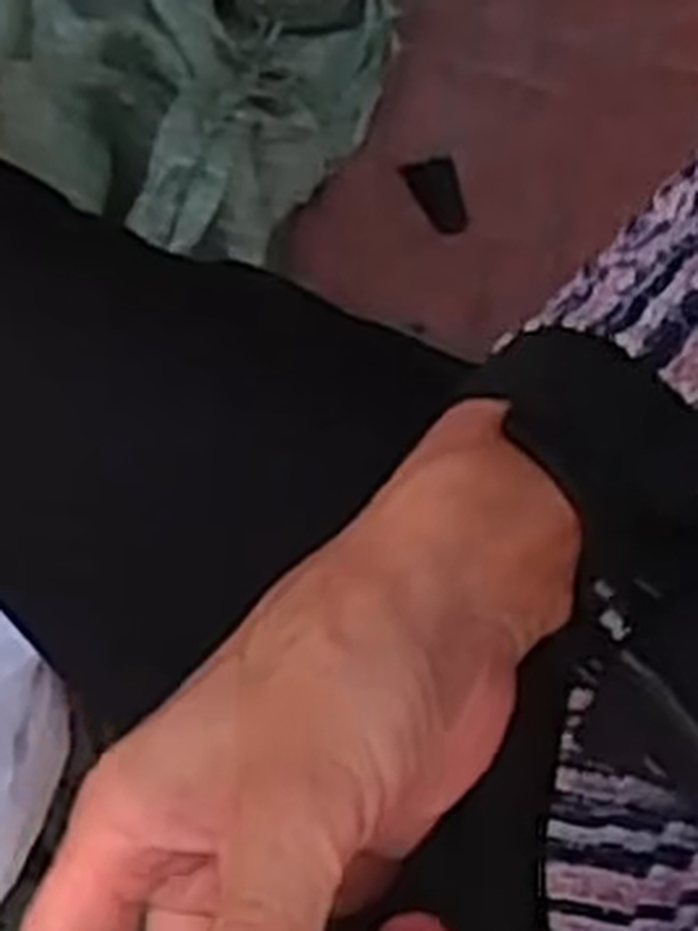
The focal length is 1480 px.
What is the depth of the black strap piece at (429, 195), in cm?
93.5
